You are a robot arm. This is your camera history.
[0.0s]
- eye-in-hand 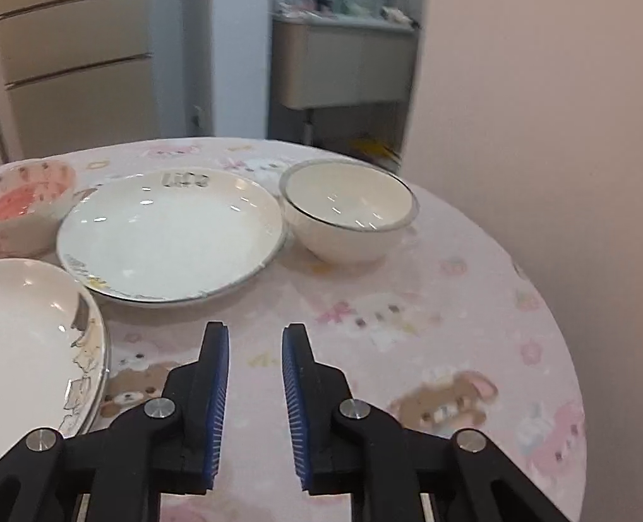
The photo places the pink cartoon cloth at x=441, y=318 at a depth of 12 inches.
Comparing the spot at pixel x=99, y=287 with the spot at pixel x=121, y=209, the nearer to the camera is the spot at pixel x=99, y=287.
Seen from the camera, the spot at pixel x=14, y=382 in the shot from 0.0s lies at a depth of 8 inches.
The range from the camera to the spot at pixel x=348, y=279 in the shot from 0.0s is 13 inches.
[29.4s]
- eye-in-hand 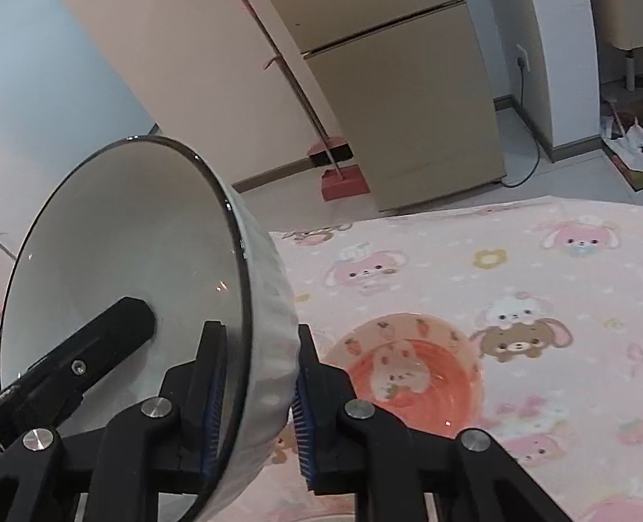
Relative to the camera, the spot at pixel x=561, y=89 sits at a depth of 43 inches.
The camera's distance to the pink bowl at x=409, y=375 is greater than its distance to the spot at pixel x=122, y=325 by 7 inches.
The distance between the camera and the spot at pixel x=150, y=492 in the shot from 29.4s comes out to 2 inches.
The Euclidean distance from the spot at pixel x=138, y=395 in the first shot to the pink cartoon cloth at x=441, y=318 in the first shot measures 10 inches.
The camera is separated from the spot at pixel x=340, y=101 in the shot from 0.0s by 68 inches.
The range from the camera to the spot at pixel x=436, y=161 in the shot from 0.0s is 23 inches.
